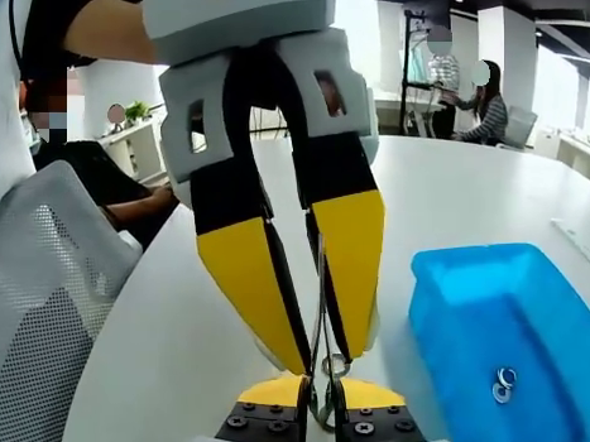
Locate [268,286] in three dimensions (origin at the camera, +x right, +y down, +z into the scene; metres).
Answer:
(-0.007, 0.017, 0.068)

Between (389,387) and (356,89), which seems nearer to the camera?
(356,89)

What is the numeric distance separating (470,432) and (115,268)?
0.334 m

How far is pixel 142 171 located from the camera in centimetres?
302.5

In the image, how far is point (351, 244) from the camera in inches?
2.79

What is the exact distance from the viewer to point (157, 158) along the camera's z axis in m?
2.942

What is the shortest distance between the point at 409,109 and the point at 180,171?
7.265 ft

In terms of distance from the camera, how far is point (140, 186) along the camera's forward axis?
847mm

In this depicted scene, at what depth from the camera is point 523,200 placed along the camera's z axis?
329 mm

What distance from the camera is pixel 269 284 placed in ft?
0.224

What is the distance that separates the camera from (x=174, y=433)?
0.109 m

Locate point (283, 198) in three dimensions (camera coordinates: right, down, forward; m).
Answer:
(-0.016, -0.030, 0.359)

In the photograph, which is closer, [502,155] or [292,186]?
[292,186]

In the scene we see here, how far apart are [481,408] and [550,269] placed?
133 millimetres

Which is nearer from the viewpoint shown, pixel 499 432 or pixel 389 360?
pixel 499 432

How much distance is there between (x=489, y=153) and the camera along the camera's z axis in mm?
566

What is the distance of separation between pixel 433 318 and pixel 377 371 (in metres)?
0.049

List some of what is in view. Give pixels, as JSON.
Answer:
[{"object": "tweezers", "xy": [322, 316]}]
